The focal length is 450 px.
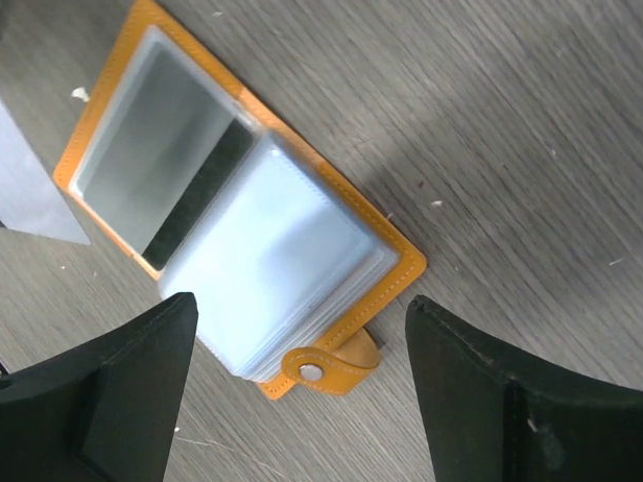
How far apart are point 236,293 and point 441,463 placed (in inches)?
4.33

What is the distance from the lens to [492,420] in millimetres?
81

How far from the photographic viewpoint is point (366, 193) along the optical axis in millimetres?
178

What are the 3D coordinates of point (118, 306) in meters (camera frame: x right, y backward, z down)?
(-0.110, -0.240, 0.035)

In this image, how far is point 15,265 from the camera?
0.850 feet

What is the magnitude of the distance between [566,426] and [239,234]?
0.476 ft

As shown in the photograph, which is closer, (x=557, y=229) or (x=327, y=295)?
(x=557, y=229)

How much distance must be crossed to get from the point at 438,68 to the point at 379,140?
1.24 inches

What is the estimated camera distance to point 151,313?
0.120 metres

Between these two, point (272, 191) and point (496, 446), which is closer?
point (496, 446)

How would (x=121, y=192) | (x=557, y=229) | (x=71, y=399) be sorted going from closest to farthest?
1. (x=71, y=399)
2. (x=557, y=229)
3. (x=121, y=192)

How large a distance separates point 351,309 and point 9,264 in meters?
0.212

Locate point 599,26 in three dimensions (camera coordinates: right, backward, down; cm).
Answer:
(8.4, -13.9, -6.5)

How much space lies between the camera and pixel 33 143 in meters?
0.227

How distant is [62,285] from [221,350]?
0.381ft

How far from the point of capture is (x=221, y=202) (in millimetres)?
186

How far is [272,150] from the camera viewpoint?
172 mm

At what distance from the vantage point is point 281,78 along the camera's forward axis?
17.6cm

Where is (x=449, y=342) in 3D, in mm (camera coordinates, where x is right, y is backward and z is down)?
(29, -104, 23)

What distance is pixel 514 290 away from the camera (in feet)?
0.556

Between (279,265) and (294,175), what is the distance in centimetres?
3.8

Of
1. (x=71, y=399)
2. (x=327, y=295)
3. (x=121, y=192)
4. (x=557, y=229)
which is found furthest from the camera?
(x=121, y=192)

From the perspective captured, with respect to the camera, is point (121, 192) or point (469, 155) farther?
point (121, 192)
